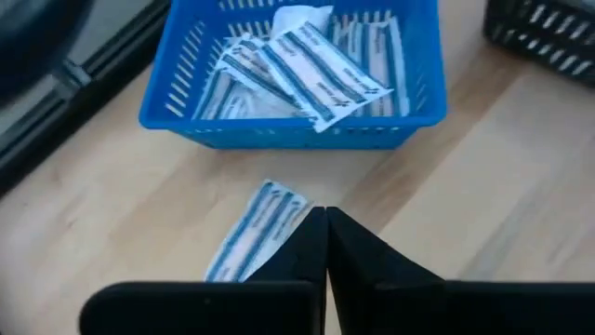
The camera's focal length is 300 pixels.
Q: Measured only along the gripper's pointing direction, how far away from the fingertips is the blue basket located at (205, 21)?
A: ~5.0 inches
Q: In its own camera frame, must the tool tip rise or drop to point straight at the white paper packet located at (319, 75)?
A: up
Q: How far away from the viewer does the white paper packet located at (319, 75) sit?
A: ~6.5 inches
Q: In 3D, how far are the fingertips from the black basket located at (542, 28)?
A: ~6.4 inches
